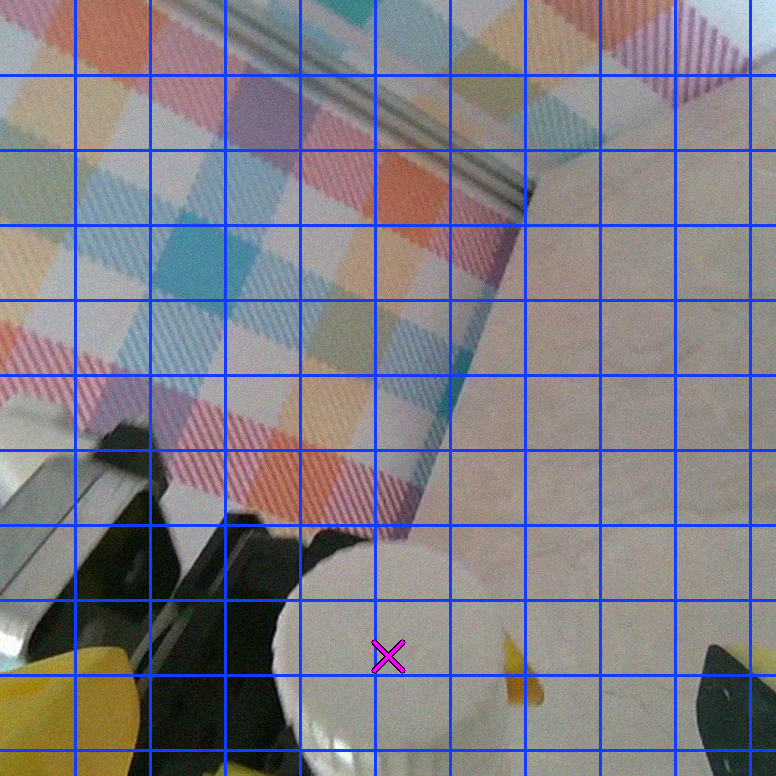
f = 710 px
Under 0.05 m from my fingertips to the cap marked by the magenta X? yes
